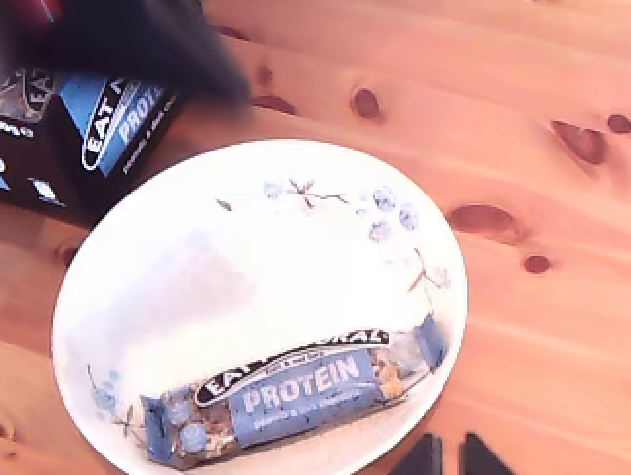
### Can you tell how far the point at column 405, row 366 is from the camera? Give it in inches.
16.0

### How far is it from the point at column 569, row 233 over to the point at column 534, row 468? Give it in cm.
13.4

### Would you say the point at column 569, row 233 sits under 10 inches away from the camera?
No

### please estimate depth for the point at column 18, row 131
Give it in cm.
44.6

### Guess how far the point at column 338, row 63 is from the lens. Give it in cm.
56.0

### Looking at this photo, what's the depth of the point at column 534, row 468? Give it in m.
0.396

